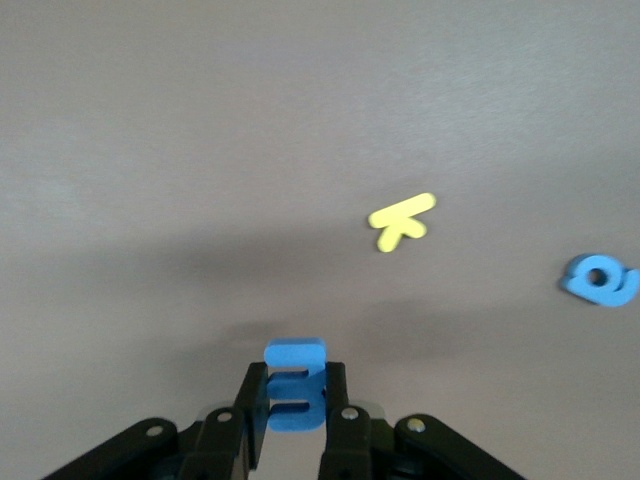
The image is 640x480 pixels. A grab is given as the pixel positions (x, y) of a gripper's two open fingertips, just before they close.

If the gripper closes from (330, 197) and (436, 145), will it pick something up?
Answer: No

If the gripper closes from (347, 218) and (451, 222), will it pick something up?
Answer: Yes

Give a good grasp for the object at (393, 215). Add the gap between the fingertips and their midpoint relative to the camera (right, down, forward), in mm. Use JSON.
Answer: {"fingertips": [[389, 182], [417, 256]], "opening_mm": 42, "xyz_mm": [43, -11, 204]}

